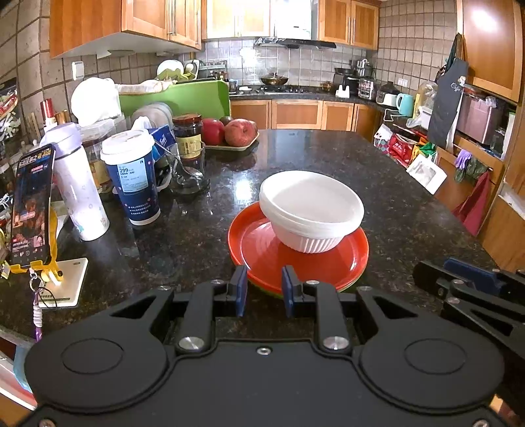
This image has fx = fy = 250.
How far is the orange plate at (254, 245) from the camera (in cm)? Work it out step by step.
Actual size ~ 17.6 cm
Opposite edges: (227, 238), (362, 272)
Apparent size = sqrt((362 - 227)**2 + (272 - 238)**2) = 139 px
Distance from the camera = focal length * actual size / apparent size = 250 * 17.6 / 139 = 31.7 cm
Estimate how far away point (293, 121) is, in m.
2.741
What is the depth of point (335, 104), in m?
2.651
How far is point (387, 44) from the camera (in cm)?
223.8
